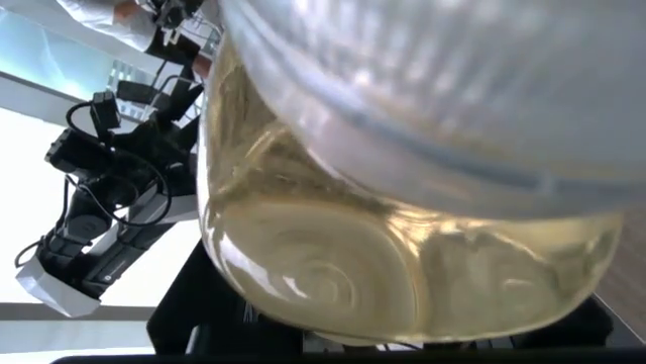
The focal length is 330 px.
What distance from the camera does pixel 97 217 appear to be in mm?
490

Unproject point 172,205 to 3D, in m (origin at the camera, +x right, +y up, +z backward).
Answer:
(-0.230, -0.039, -0.506)

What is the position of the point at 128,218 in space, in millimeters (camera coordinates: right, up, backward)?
(-299, -60, -509)

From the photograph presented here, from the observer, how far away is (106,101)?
1.530 feet

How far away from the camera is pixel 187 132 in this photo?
19.67 inches

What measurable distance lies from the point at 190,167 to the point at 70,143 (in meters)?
0.155

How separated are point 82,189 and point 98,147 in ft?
0.224

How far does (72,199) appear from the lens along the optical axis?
47.3 centimetres

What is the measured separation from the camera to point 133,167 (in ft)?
1.572

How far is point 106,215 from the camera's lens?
0.493 metres

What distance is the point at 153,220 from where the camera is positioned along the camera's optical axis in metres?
0.510

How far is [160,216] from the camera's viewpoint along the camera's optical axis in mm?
507

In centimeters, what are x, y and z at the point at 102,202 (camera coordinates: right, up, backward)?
(-32.2, -3.3, -48.2)

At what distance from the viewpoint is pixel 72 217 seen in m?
0.482
